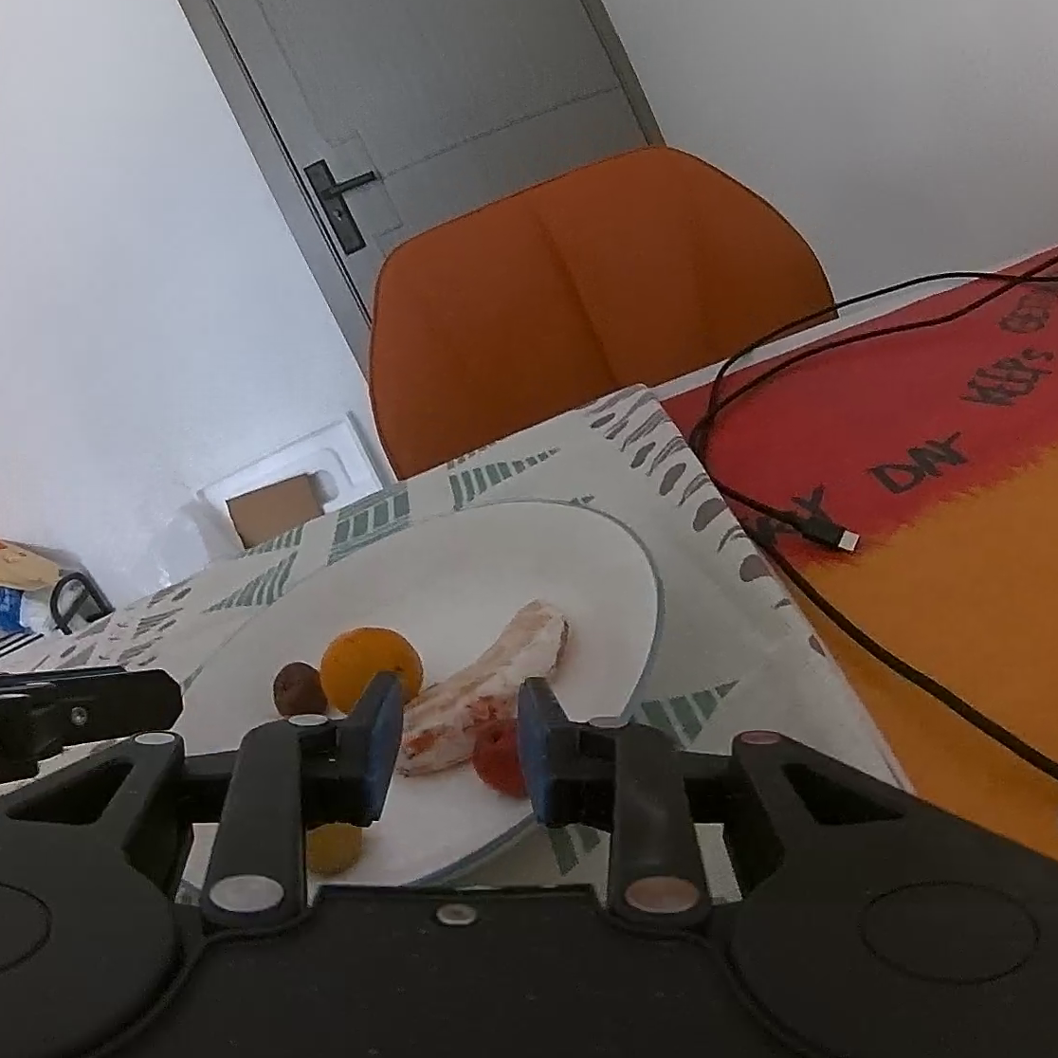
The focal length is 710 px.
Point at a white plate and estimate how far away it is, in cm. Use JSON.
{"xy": [448, 581], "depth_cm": 31.8}
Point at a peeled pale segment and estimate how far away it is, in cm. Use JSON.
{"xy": [444, 718], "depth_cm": 22.9}
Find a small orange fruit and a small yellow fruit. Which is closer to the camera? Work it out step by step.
Small orange fruit: pixel (338, 684), depth ≈ 26.0 cm
Small yellow fruit: pixel (333, 847), depth ≈ 20.4 cm
Depths: 20.4 < 26.0
Closer: small yellow fruit
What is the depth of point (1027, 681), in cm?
15.8
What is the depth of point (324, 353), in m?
1.669
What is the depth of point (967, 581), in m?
0.204
